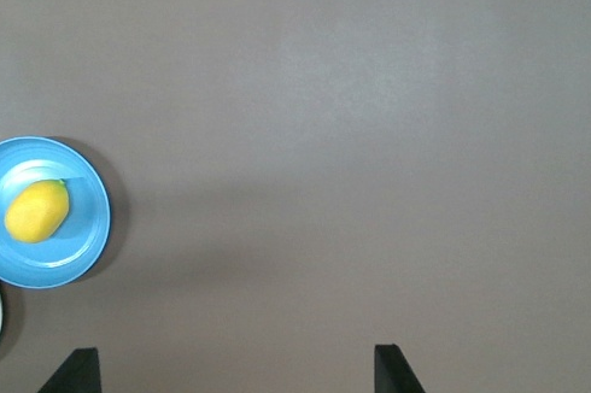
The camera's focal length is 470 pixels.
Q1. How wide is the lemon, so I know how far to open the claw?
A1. 58 mm

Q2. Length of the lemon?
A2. 84 mm

